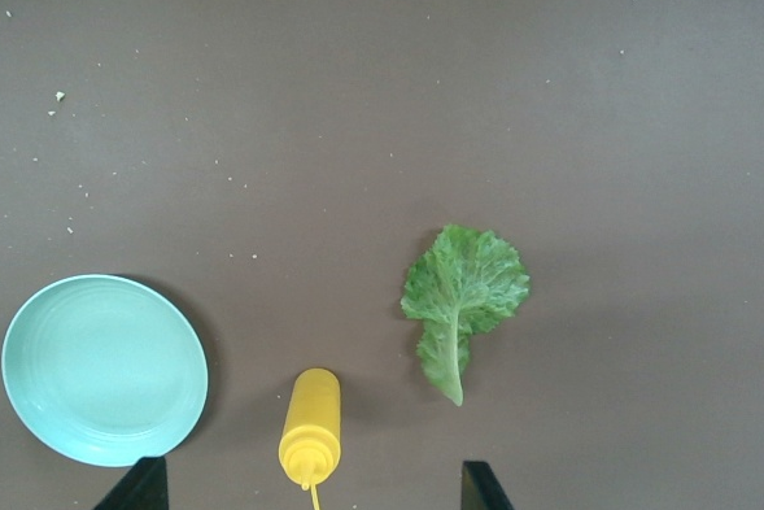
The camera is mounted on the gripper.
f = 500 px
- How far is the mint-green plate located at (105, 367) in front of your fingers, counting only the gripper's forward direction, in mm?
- approx. 339 mm
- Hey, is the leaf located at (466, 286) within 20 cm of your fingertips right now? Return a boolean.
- false
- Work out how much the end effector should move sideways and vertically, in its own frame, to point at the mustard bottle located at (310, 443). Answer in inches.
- left by 0.7 in and down by 3.0 in
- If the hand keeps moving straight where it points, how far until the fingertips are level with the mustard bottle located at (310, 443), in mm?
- approx. 198 mm
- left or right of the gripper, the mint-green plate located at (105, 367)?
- left
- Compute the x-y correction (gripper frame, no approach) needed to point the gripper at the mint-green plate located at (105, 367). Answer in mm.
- left by 236 mm and down by 59 mm
